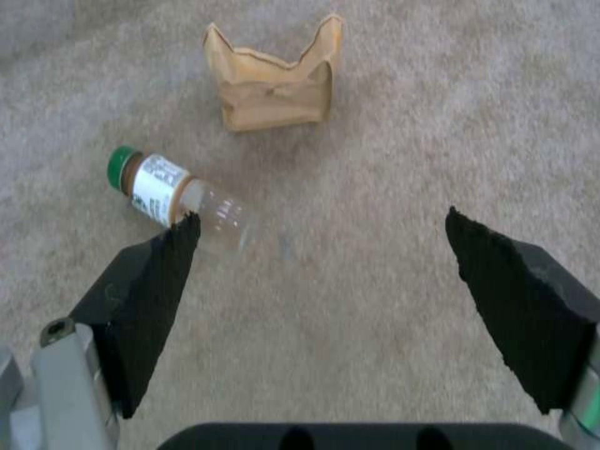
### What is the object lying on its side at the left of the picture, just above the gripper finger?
A plastic bottle

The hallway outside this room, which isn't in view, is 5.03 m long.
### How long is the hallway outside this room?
5.03 m

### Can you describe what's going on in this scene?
A gripper with two dark fingers is held open above a beige, carpet-like surface. A clear bottle with a green cap and a white label lies near the left finger, and a small tan bag with an uneven top edge stands beyond it.

### which one is more distant the point at (x=425, y=286) or the point at (x=365, y=107)
The point at (x=365, y=107).

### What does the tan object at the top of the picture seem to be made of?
It looks like it is made of brown paper.

### What distance separates the bottle at (x=178, y=199) from the camera? Report lengths in cm.
31 centimetres.

### How far is the point at (x=125, y=319) to the bottle at (x=178, y=199)? Report lengths in cm.
25 centimetres.

